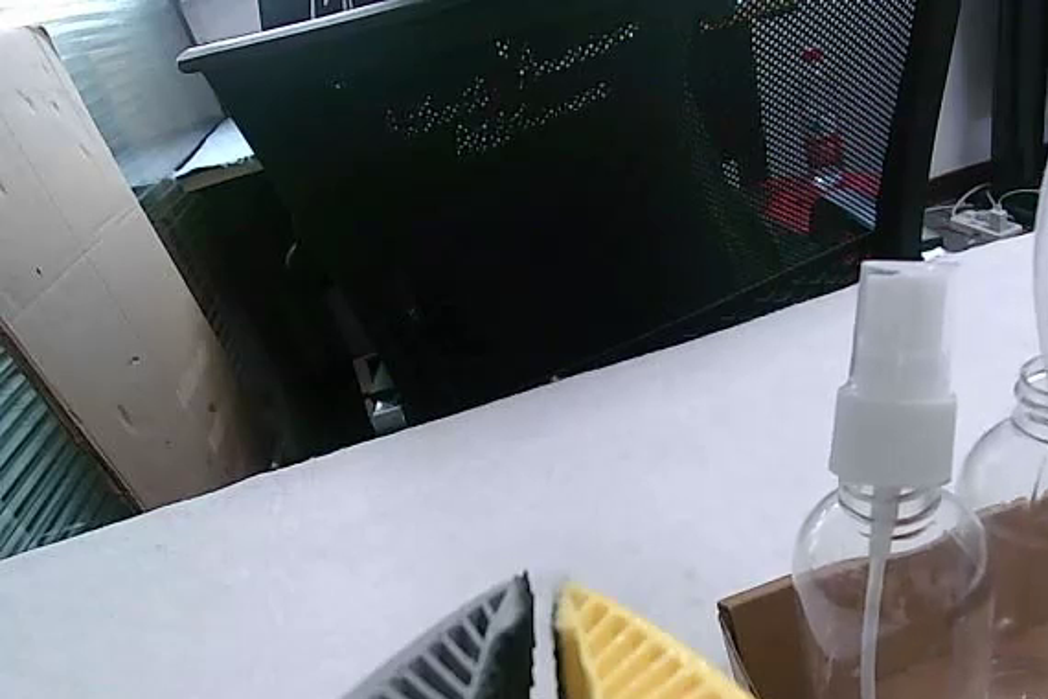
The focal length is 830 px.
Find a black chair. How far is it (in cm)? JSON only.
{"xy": [554, 205], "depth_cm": 60.6}
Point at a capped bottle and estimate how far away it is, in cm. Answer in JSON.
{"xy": [892, 554], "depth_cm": 17.6}
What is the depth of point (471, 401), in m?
0.717
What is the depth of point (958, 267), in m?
0.467
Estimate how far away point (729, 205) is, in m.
0.634
